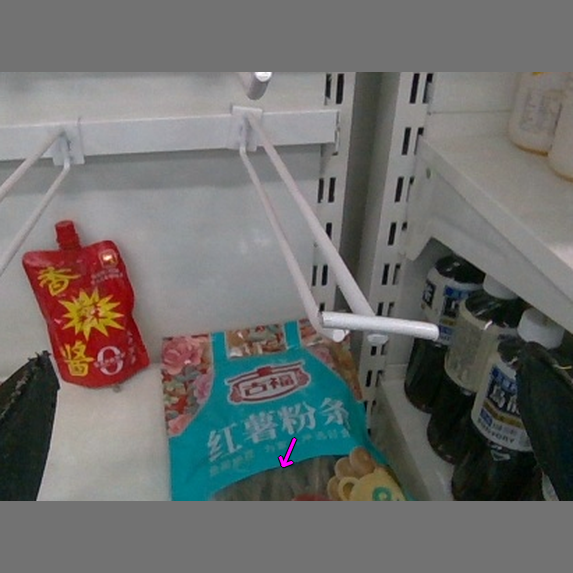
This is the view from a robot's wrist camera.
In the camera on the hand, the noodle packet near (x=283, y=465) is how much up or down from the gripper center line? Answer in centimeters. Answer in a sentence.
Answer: Jog 28.6 cm down.
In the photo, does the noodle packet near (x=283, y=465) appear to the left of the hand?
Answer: no
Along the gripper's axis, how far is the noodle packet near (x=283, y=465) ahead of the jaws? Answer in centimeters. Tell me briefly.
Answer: Around 21.2 cm to go.
